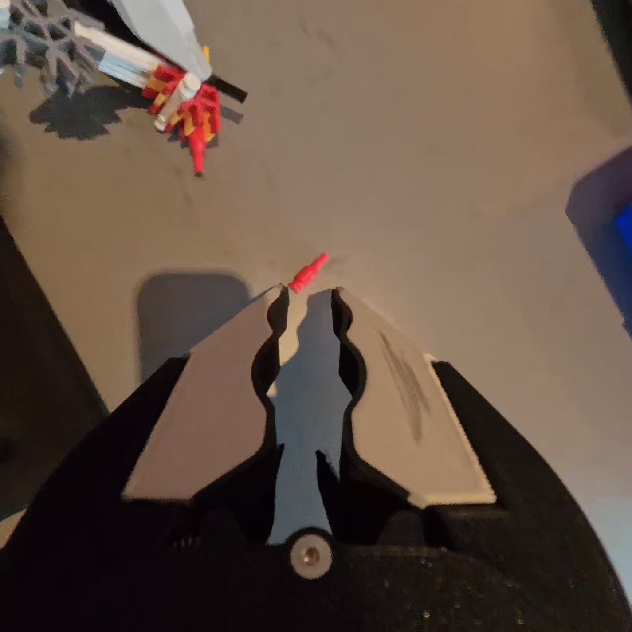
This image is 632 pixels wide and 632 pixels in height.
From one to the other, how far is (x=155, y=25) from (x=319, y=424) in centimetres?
16.2

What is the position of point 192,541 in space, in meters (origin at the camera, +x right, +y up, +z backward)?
(-0.022, -0.040, -0.061)

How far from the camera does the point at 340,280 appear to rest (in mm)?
167

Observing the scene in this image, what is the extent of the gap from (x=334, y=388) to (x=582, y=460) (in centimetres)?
13.2

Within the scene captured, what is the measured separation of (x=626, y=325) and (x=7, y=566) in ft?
0.815

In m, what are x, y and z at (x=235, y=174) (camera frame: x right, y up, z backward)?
(-0.036, 0.063, -0.164)

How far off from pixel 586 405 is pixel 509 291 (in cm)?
7.0

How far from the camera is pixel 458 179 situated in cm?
17.9

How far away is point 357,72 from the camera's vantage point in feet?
0.576

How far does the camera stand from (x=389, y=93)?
0.177m

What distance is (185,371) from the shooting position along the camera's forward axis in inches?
3.55

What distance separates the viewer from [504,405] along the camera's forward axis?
0.173 metres

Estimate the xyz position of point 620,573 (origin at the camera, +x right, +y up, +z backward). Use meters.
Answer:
(0.152, -0.130, -0.174)

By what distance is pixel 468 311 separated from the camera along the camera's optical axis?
0.573 ft

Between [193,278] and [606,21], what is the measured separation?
254mm

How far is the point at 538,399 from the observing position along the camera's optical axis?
6.92 inches

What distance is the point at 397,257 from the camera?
0.563 ft

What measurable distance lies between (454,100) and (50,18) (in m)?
0.166
